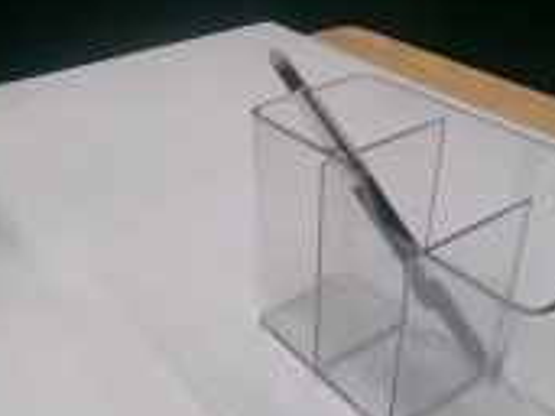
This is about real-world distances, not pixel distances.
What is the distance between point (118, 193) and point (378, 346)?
0.724ft

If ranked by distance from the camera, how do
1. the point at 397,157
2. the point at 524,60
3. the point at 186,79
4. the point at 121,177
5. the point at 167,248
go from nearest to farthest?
the point at 397,157
the point at 167,248
the point at 121,177
the point at 186,79
the point at 524,60

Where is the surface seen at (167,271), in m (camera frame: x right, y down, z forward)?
(-0.056, 0.032, 0.350)

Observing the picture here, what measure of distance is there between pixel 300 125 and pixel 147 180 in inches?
6.88

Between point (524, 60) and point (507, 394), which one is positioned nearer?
point (507, 394)

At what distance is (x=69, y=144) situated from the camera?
1.540 ft

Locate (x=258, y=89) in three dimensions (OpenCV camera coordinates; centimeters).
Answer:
(-1.6, -9.1, 54.7)

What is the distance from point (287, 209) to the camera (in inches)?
10.44

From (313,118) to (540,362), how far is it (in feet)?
0.413

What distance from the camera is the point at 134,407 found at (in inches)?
10.76

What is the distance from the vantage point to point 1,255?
0.361 m

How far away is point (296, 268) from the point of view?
0.895ft

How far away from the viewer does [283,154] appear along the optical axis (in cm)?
25.4

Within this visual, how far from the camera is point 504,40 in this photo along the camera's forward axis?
160.3 cm

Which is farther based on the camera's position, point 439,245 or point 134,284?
point 134,284

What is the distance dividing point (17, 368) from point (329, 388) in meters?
0.131

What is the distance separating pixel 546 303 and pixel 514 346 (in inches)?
2.36

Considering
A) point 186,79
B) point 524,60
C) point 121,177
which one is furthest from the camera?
point 524,60

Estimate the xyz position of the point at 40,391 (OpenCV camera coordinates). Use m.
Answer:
(-0.097, 0.075, 0.280)

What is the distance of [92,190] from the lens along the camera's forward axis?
41.9cm

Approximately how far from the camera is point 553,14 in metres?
1.541

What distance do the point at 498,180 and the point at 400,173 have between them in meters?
0.034

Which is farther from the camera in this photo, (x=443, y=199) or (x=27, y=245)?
(x=27, y=245)
